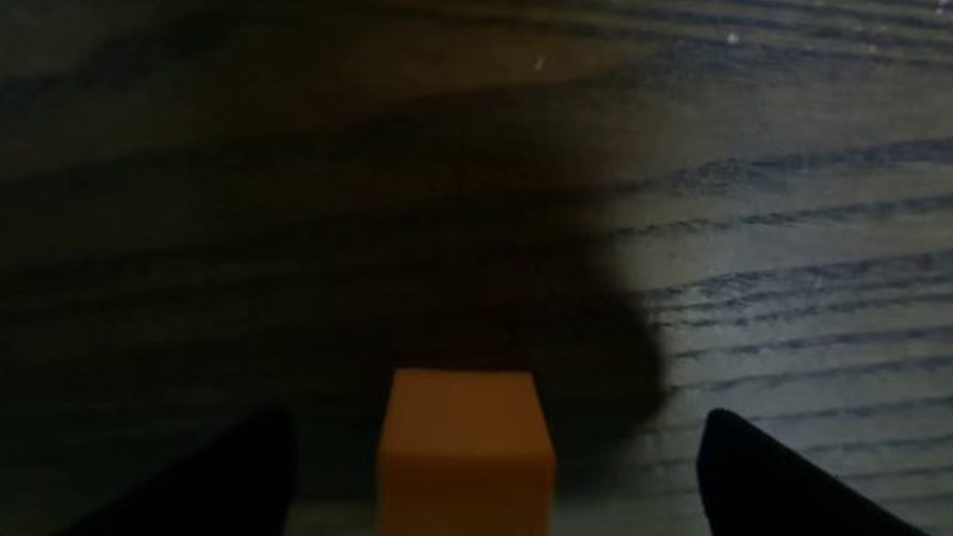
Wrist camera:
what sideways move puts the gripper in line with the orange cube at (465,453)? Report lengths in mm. In the left-right direction, the orange cube at (465,453) is displaced from the claw by 3 millimeters left.
